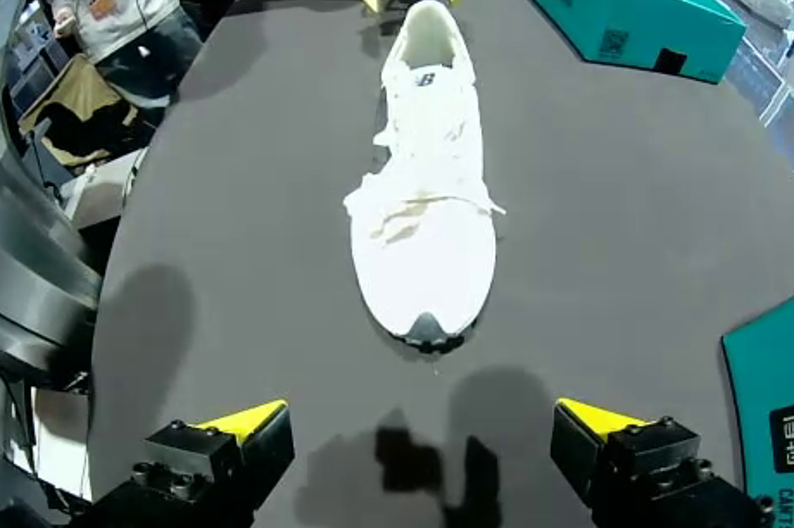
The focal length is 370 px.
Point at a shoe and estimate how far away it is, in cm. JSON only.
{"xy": [420, 214], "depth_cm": 23.6}
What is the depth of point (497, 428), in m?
0.235
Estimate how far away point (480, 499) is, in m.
0.213
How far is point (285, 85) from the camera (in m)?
0.404
